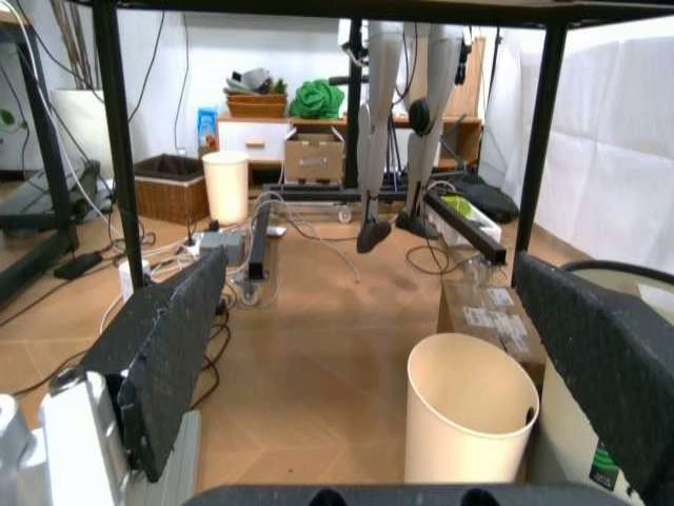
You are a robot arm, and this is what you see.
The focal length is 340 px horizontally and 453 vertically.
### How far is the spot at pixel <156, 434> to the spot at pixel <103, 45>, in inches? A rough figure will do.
Measured point to point, the spot at pixel <156, 434> and the spot at pixel <103, 45> are 37in apart.

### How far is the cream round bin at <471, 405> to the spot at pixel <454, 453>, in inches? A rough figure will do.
Measured point to point, the cream round bin at <471, 405> and the spot at pixel <454, 453> are 8in apart.

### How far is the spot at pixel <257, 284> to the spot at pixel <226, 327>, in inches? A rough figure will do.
Measured point to point, the spot at pixel <257, 284> and the spot at pixel <226, 327> are 6in apart.

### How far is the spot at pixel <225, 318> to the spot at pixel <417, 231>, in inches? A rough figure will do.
Measured point to point, the spot at pixel <225, 318> and the spot at pixel <417, 231> are 30in apart.

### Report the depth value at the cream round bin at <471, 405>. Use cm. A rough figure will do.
Along the camera's viewing axis, the cream round bin at <471, 405> is 72cm out.

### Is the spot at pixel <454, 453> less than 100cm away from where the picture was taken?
Yes.

